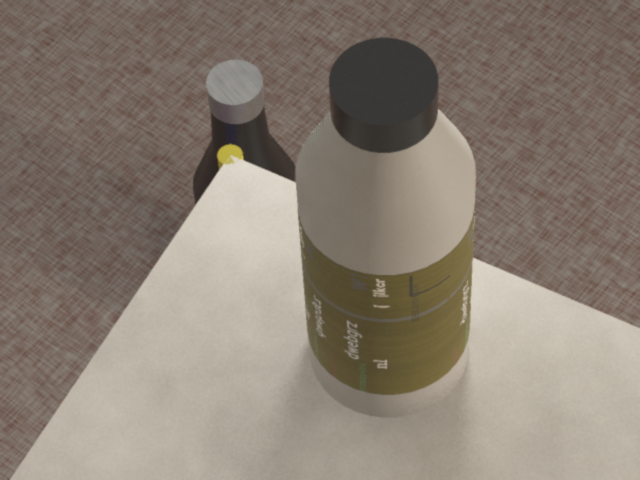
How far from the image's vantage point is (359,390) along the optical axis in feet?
2.274

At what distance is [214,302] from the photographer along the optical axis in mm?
730

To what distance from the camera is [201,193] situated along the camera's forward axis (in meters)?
1.224

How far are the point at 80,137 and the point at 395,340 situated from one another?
2.602 ft

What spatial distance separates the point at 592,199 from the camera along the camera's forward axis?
1.389 m

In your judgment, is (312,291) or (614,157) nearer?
(312,291)

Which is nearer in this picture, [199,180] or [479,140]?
[199,180]

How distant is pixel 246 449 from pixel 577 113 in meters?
0.766

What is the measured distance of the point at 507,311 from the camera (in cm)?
72.4

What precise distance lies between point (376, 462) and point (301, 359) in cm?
4.5

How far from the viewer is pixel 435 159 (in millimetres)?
613

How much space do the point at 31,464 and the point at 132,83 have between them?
774 millimetres

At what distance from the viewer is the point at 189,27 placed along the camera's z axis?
4.846 ft

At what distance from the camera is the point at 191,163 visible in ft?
4.644

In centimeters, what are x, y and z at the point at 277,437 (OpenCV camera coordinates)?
(-1.4, 6.3, 70.2)

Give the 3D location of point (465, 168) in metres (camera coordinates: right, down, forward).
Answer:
(0.042, -0.020, 0.627)

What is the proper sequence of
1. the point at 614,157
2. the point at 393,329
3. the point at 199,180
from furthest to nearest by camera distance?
the point at 614,157 > the point at 199,180 > the point at 393,329
